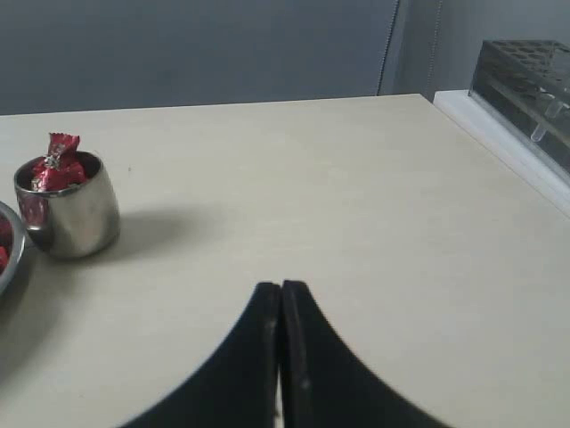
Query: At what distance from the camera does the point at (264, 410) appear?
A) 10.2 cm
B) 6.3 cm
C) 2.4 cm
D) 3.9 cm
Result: B) 6.3 cm
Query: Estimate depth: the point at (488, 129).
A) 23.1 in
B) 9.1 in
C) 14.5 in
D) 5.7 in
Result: A) 23.1 in
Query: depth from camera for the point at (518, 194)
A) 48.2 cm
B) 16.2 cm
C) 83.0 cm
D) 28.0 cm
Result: A) 48.2 cm
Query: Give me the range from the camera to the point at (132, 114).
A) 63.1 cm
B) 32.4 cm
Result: A) 63.1 cm
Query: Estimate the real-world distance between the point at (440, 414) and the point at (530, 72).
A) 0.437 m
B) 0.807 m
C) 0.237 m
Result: A) 0.437 m
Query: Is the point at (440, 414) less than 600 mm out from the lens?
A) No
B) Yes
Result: B) Yes
